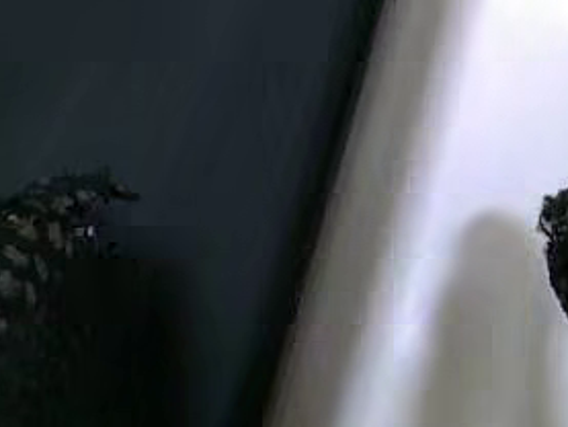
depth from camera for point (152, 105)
Its depth is about 0.123 m.
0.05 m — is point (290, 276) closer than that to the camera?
No.
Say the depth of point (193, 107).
That's 0.126 m.
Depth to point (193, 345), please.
Somewhere near 0.116 m.
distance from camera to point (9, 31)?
I'd say 0.115 m.
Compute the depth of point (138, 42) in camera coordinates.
Depth: 0.124 m.
